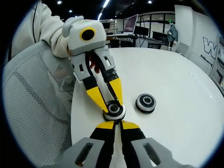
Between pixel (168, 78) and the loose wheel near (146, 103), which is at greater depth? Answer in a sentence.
Between pixel (168, 78) and the loose wheel near (146, 103), the more distant from the lens is pixel (168, 78).
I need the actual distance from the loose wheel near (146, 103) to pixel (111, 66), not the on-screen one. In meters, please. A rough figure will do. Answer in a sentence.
Measured in 3D, the distance from the loose wheel near (146, 103) to pixel (111, 66) is 0.09 m.
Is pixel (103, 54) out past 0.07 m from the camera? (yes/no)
Yes
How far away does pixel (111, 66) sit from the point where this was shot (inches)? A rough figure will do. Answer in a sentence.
Along the camera's viewing axis, pixel (111, 66) is 5 in out.
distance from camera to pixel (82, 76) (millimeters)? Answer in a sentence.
Looking through the camera, pixel (82, 76) is about 120 mm away.
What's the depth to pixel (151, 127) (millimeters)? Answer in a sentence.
Pixel (151, 127) has a depth from the camera of 109 mm.
